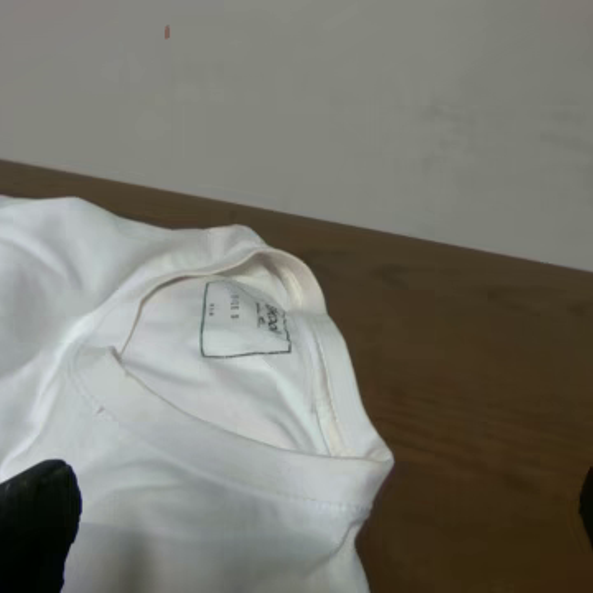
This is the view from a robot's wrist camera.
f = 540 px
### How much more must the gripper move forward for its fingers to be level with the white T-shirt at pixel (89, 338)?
5.3 inches.

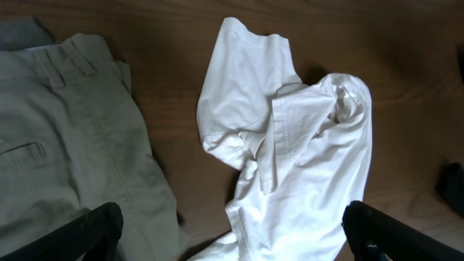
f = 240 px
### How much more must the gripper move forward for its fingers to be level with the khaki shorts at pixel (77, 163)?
5.1 inches.

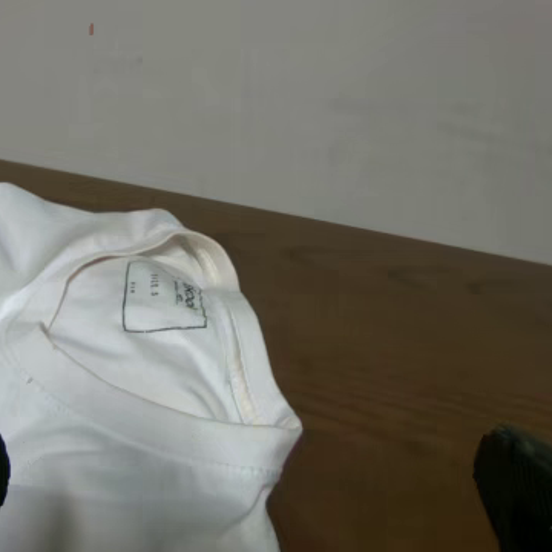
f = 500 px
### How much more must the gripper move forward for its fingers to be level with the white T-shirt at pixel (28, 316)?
5.2 inches.

